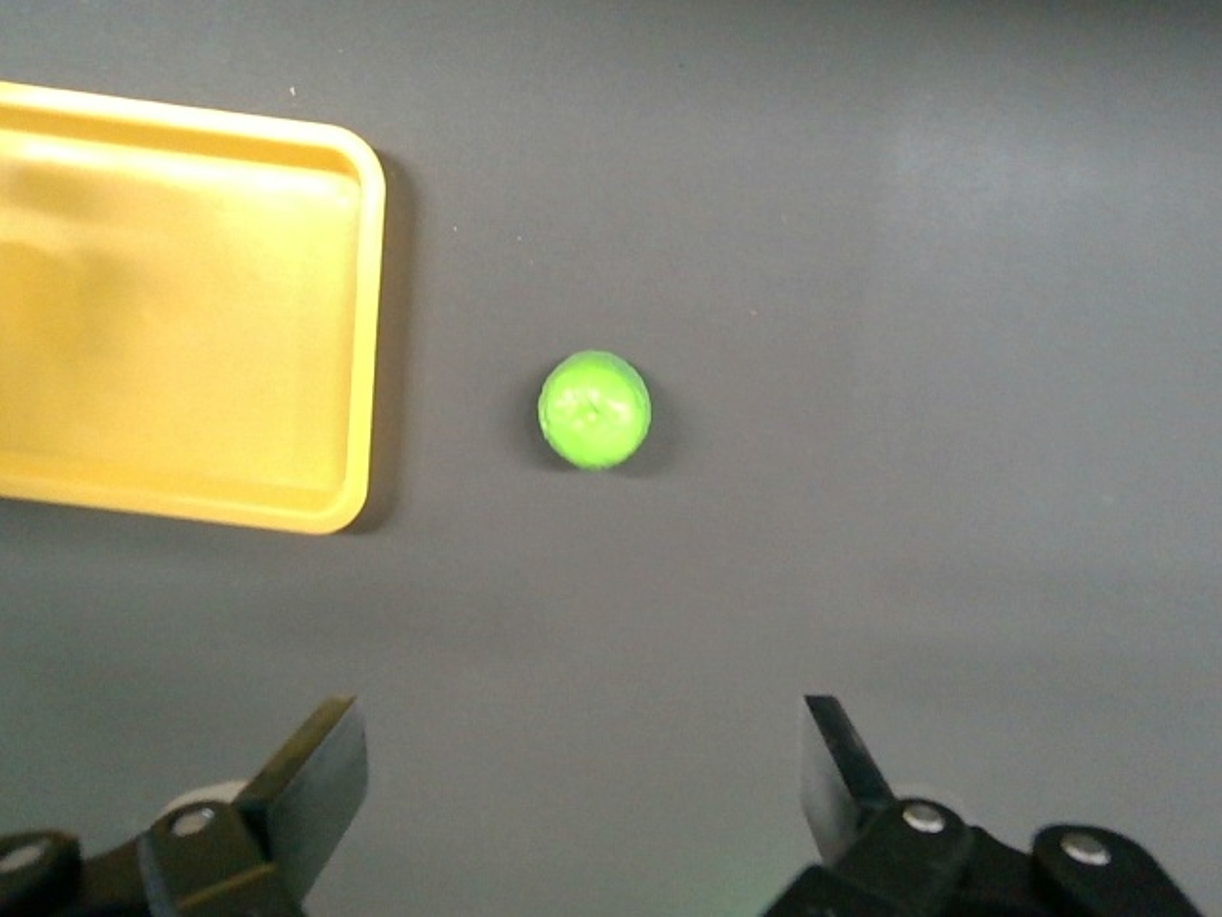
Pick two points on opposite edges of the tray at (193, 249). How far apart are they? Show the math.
Physical size ≈ 26.7 cm
Edge pixels: (170, 514), (194, 110)
Size in the image = sqrt((194 - 170)^2 + (514 - 110)^2) = 405 px
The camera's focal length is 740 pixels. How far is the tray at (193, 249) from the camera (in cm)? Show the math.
Depth = focal length * physical size / size in the image = 740 * 26.7 / 405 = 48.8 cm
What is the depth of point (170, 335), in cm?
51.0
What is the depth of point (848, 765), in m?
0.120
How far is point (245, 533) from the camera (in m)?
0.537
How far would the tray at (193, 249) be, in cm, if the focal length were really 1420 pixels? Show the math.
Depth = focal length * physical size / size in the image = 1420 * 26.7 / 405 = 93.6 cm
